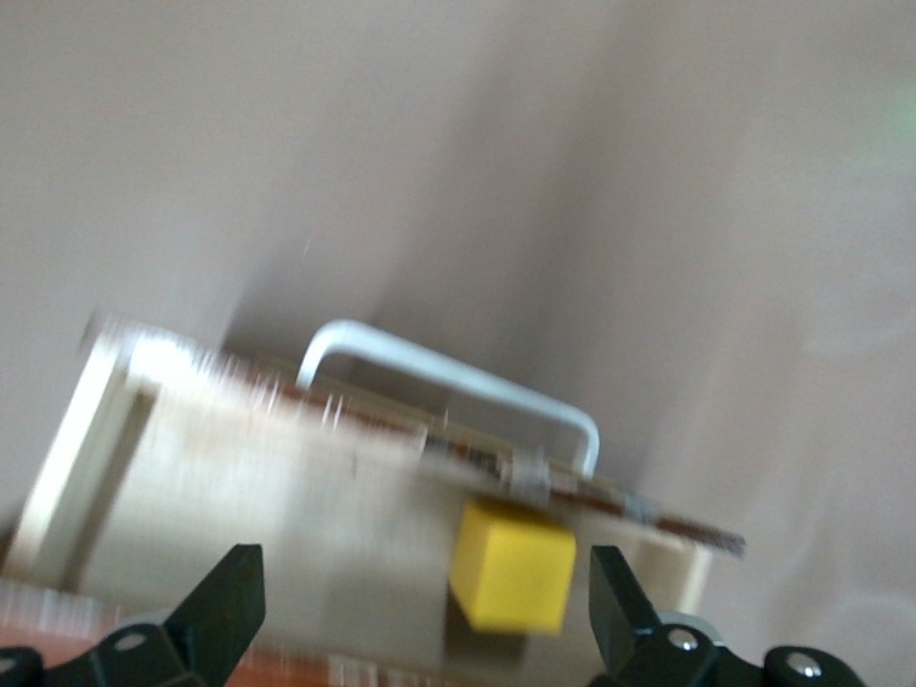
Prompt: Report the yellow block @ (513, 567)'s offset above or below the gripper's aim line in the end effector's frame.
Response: Go 2.4 in down.

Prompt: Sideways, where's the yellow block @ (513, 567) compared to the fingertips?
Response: Estimate: 1.4 in to the right.

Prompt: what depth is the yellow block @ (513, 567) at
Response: Roughly 11.2 in from the viewpoint.

